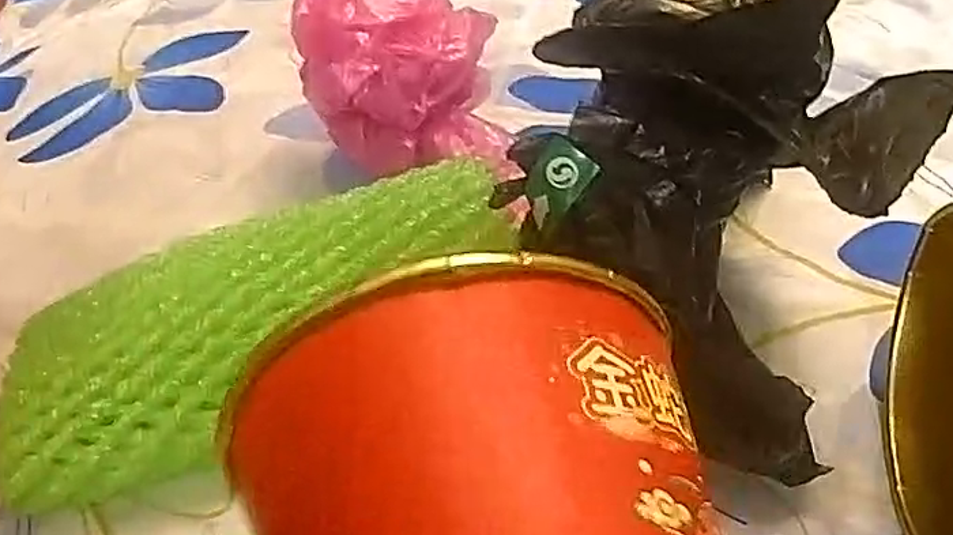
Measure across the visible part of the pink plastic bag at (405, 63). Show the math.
True size ≈ 5.2 cm
Opposite edges: (300, 77), (484, 53)
Apparent size = √((484 - 300)² + (77 - 53)²) = 186 px
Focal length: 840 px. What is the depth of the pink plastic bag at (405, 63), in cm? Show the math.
Depth = focal length × true size / apparent size = 840 × 5.2 / 186 = 23.5 cm
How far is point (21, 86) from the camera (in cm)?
32.8
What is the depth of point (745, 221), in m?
0.23
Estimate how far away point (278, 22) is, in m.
0.35
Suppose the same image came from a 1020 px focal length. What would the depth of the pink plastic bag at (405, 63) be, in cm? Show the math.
Depth = focal length × true size / apparent size = 1020 × 5.2 / 186 = 28.5 cm
